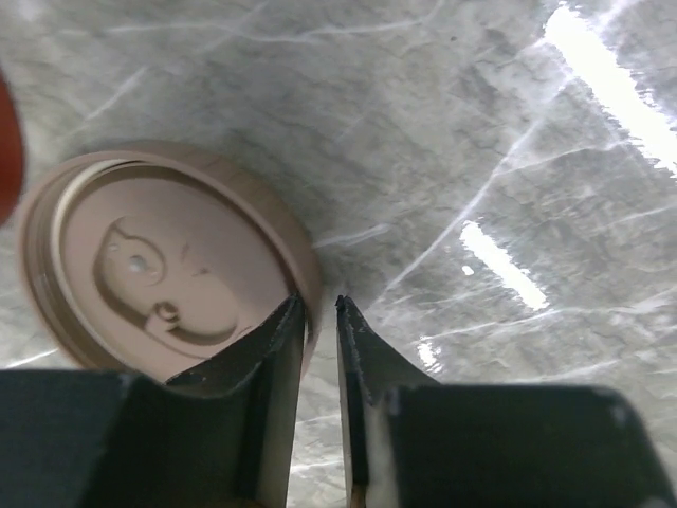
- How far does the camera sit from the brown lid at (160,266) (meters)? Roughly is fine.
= 0.16
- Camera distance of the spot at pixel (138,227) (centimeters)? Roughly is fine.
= 15
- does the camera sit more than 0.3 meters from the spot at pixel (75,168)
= No
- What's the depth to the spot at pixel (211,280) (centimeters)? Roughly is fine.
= 16
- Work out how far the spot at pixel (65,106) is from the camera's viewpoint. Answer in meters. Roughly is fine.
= 0.14
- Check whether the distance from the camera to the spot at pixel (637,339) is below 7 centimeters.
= No
